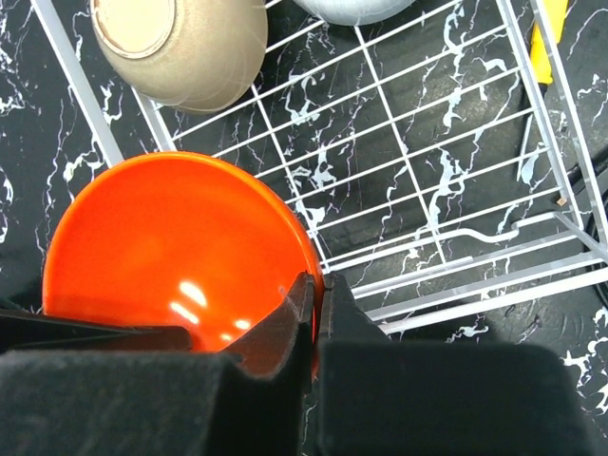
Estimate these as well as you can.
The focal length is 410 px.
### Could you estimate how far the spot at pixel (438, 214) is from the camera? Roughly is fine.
32 centimeters.

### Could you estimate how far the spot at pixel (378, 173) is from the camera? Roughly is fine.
33 centimeters.

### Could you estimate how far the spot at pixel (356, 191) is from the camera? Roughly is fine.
34 centimeters.

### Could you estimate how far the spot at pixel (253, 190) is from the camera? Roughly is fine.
15 centimeters.

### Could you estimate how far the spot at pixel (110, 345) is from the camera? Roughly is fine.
17 centimeters.

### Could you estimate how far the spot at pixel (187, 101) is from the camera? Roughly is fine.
29 centimeters.

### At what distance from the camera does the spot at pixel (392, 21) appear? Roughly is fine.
30 centimeters.

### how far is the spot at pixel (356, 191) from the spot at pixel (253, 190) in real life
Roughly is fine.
20 centimeters.

